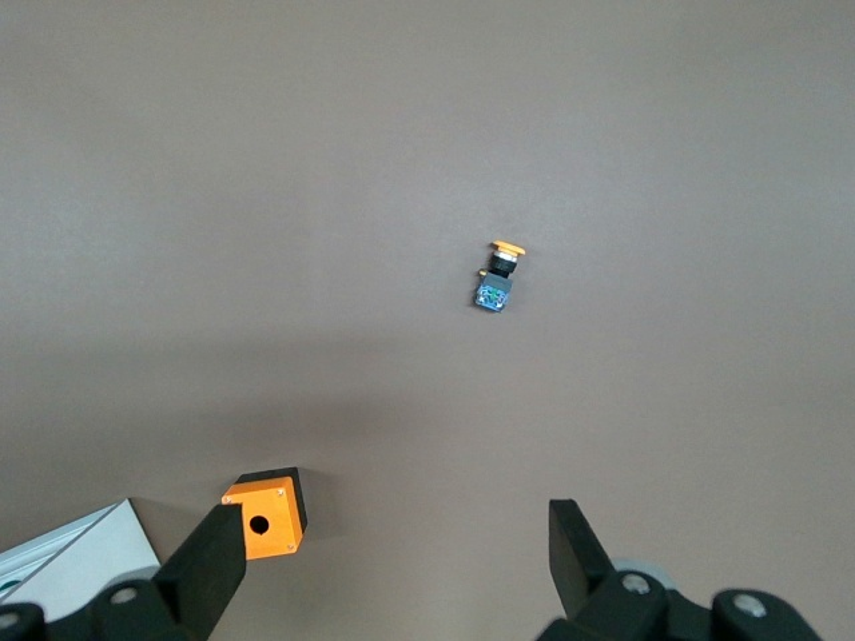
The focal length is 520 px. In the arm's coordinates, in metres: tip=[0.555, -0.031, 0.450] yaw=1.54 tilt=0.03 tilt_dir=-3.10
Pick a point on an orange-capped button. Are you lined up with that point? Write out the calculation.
Orange-capped button: at (497, 281)
Going straight down, the gripper lands at: (419, 340)
Gap right in the image ≈ 0.090 m
Gap up in the image ≈ 0.069 m
Image right, in the arm's axes = (cos(yaw), sin(yaw)) = (cos(1.54), sin(1.54)) = (0.031, 1.000)
Image up, in the arm's axes = (-sin(yaw), cos(yaw)) = (-1.000, 0.031)
Move = gap right × image right + gap up × image up = 0.090 × (0.031, 1.000) + 0.069 × (-1.000, 0.031) = (-0.066, 0.092) m
Goal = tip + move = (0.555, -0.031) + (-0.066, 0.092) = (0.489, 0.061) m
Distance to move = √((-0.066)² + 0.092²) = 0.113 m
Lined up (within 0.02 m)? 0.113 ≥ 0.02, so no
